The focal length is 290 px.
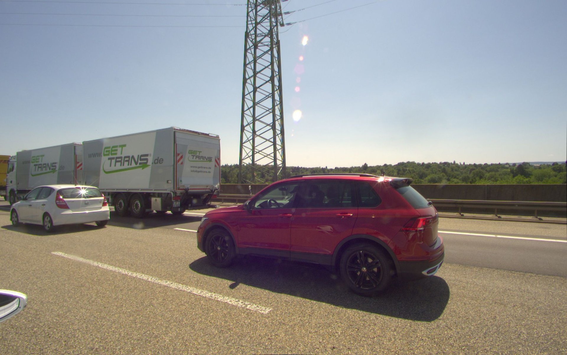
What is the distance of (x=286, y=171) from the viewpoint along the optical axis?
5244 centimetres

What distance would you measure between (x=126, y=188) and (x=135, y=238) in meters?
6.06

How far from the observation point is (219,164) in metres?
13.4

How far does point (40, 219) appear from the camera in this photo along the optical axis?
31.4ft

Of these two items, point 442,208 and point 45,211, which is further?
point 442,208

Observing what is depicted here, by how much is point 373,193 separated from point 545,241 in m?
7.35

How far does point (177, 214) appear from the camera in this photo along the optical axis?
14328 millimetres

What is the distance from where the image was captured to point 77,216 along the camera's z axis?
9.36 m

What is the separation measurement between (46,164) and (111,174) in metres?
7.37

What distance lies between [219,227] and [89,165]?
12841mm

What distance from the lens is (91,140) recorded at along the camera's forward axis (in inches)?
583

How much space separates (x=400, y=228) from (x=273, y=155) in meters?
43.3

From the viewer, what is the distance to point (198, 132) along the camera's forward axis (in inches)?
489

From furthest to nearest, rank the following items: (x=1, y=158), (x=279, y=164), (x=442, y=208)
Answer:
(x=279, y=164) > (x=1, y=158) > (x=442, y=208)

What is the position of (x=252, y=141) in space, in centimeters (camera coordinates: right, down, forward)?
(-575, -731, 5358)

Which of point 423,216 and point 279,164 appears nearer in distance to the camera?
point 423,216

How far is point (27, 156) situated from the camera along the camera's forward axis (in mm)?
19332

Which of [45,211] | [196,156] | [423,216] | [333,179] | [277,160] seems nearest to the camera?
[423,216]

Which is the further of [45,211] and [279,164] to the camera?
[279,164]

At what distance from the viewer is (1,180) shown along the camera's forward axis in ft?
86.5

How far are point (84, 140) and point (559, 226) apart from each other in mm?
21197

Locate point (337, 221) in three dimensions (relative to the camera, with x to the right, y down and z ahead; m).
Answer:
(0.76, 0.52, 4.11)

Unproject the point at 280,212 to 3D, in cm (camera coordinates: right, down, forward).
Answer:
(-6, 46, 465)
